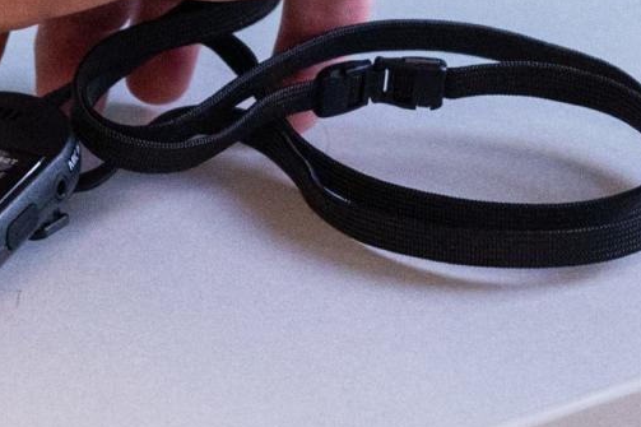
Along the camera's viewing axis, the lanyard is 57 centimetres out.
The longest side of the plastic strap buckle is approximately 3 centimetres.
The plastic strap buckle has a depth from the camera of 57 centimetres.
